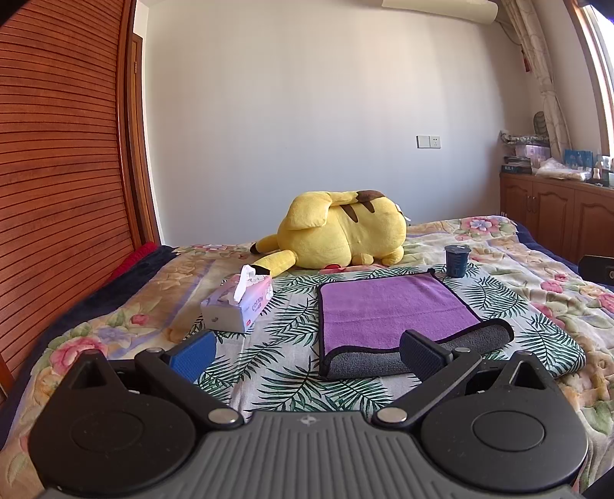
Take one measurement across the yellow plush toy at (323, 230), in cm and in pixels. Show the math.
Actual size ≈ 44.6 cm
Opposite edges: (266, 236), (406, 223)
Size in pixels = sqrt((406 - 266)^2 + (236 - 223)^2) = 141 px
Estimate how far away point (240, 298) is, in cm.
47.4
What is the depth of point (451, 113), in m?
1.523
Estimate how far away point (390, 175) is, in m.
1.686
